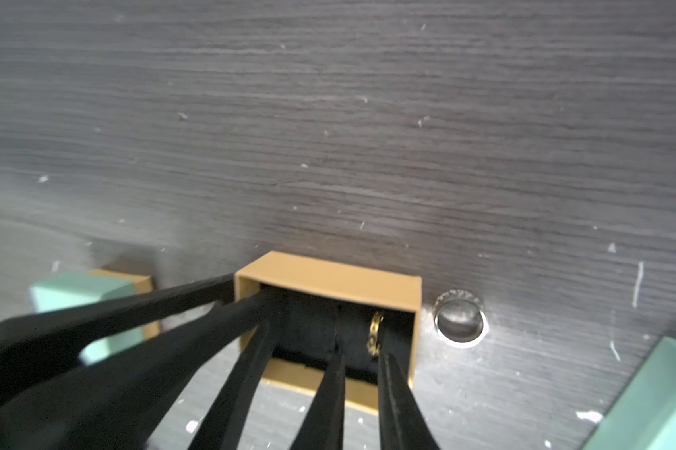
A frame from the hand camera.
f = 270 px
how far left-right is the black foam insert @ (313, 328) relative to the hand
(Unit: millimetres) 27 millimetres left.
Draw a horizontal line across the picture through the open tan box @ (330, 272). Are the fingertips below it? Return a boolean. True.
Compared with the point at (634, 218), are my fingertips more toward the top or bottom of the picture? Bottom.
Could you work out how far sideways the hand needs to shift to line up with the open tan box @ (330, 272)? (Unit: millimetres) 18 millimetres left.
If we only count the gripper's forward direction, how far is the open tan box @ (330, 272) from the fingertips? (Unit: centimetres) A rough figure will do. 3 centimetres.
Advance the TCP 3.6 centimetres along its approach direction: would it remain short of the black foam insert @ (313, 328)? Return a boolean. False
